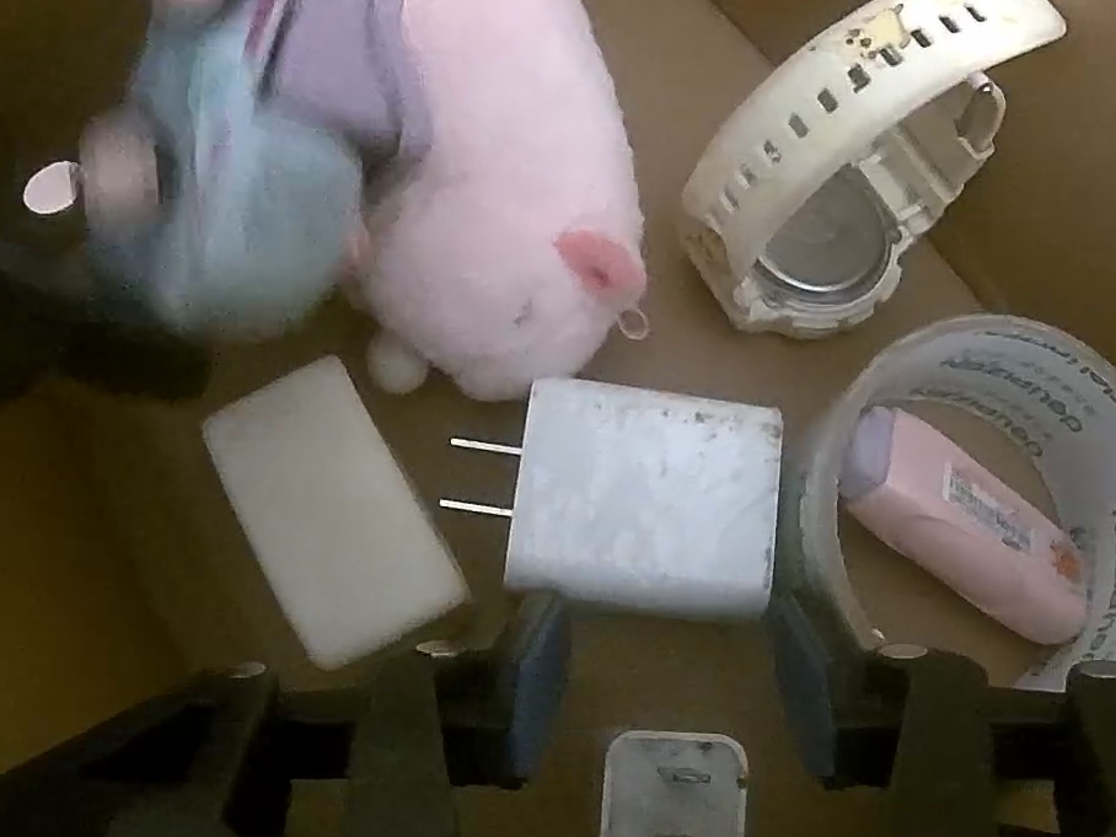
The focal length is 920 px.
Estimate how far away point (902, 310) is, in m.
0.213
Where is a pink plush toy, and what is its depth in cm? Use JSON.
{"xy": [502, 259], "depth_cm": 15.7}
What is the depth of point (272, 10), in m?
0.109
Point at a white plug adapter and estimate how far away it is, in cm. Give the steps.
Position in the image: (645, 498)
Endpoints: (597, 605), (628, 387)
Apparent size = √((628 - 597)² + (605 - 387)²) = 220 px
Real size ≈ 4.1 cm
Depth = focal length × real size / apparent size = 920 × 4.1 / 220 = 17.1 cm
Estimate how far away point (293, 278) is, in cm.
11.5
